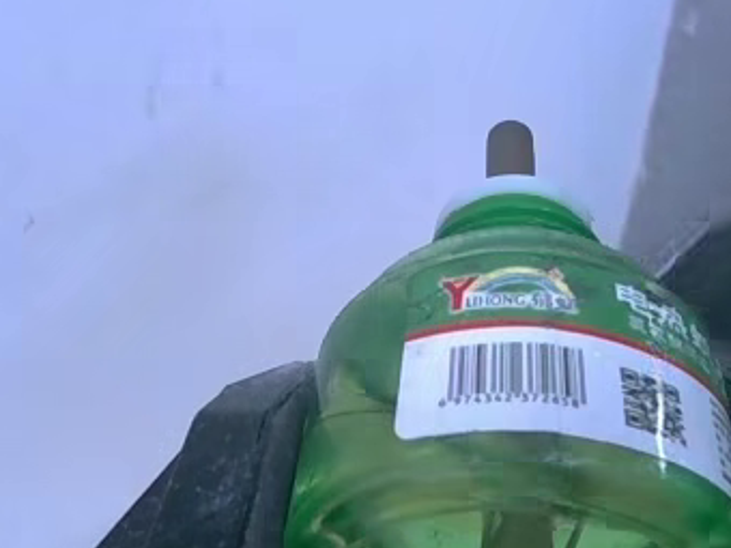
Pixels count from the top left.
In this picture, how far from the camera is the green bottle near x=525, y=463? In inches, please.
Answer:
approx. 2.5 in
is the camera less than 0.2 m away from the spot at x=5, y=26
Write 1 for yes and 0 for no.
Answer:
0
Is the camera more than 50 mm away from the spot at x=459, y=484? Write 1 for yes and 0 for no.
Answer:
1
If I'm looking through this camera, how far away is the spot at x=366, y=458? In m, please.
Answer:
approx. 0.069 m
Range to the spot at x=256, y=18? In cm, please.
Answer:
approx. 34.4 cm
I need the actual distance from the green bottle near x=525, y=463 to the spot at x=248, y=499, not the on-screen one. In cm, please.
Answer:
approx. 2.2 cm
